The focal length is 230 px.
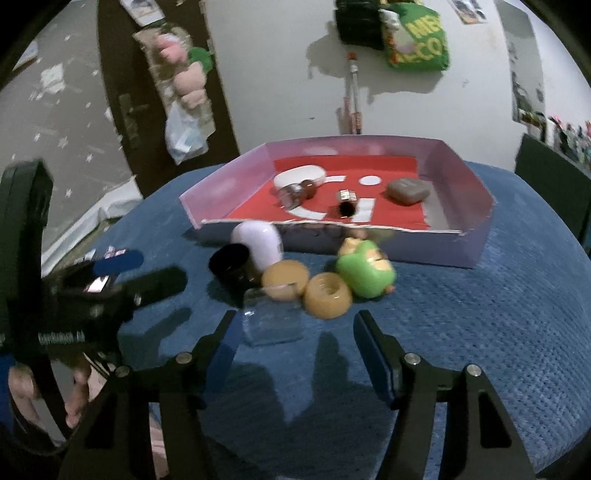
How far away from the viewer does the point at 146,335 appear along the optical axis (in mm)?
172

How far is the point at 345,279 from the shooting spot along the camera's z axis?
162mm

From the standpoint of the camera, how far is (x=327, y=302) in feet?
0.512

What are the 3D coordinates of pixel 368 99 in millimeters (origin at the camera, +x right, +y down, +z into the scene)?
(381, -828, 944)

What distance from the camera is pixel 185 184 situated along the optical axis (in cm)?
53.5

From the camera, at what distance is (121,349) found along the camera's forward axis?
160 mm

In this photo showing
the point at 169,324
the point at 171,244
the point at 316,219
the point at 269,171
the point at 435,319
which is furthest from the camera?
the point at 269,171

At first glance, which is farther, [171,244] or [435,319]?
[171,244]

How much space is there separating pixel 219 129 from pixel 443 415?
148.5 centimetres

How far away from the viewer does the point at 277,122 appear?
119.1 centimetres

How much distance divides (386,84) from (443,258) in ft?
3.844

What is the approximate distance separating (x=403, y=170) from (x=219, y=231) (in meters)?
0.290

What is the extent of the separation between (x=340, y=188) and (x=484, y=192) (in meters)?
0.213

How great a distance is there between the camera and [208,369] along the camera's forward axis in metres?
0.067

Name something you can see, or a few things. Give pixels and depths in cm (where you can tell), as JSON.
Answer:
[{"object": "green toy", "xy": [366, 273], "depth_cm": 14.9}, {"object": "pink tray", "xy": [477, 207], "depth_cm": 15.5}, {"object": "clear glass", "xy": [272, 321]}]

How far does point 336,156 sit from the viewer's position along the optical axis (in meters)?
0.350

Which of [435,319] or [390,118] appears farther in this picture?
[390,118]

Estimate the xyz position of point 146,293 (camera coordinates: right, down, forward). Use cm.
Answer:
(-8.1, 2.0, 10.2)
